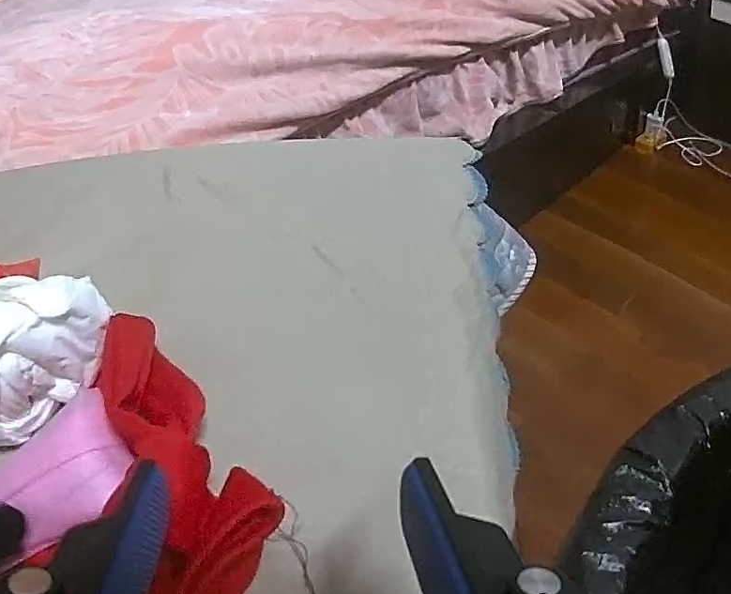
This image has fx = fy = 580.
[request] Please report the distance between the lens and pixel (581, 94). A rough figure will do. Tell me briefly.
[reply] The z-distance from the camera to pixel (581, 94) is 1098mm.
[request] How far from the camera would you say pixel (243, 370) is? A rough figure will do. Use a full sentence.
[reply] The distance from the camera to pixel (243, 370) comes out to 225mm.
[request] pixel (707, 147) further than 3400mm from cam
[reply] no
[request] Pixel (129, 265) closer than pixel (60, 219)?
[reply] yes
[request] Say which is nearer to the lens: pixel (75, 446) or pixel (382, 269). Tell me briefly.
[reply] Depth-wise, of pixel (75, 446) and pixel (382, 269), the nearer is pixel (75, 446).
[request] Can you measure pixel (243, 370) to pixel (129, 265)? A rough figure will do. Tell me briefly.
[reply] The estimated distance from pixel (129, 265) to pixel (243, 370) is 106mm.
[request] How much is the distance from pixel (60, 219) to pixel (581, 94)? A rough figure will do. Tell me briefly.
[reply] Pixel (581, 94) lies at a distance from pixel (60, 219) of about 1076mm.
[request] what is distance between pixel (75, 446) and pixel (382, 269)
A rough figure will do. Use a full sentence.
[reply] The actual distance between pixel (75, 446) and pixel (382, 269) is close to 162mm.
